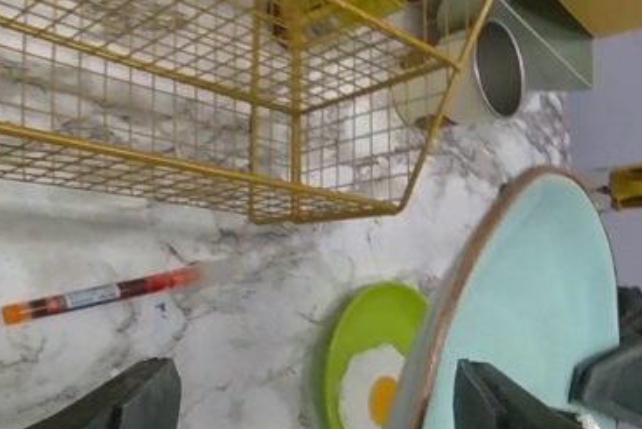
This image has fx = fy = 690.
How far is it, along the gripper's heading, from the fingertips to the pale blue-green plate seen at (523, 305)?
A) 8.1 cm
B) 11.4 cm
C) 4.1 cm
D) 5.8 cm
D
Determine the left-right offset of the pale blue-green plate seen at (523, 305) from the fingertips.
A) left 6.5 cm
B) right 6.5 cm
B
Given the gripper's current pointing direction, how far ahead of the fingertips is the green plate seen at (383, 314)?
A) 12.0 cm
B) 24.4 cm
B
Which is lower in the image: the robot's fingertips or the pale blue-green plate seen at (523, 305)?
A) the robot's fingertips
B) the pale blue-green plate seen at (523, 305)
A
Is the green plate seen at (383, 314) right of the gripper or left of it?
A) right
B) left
A
